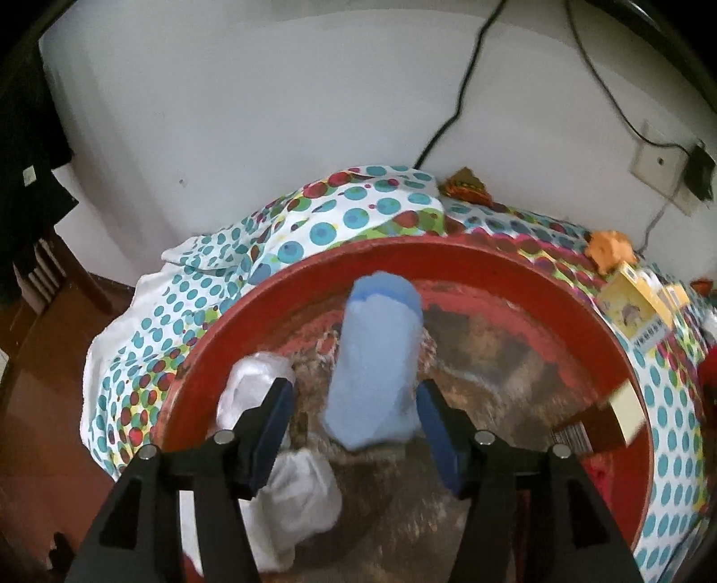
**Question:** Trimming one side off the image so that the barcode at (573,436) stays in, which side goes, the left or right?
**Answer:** left

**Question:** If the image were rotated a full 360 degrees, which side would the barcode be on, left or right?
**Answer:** right

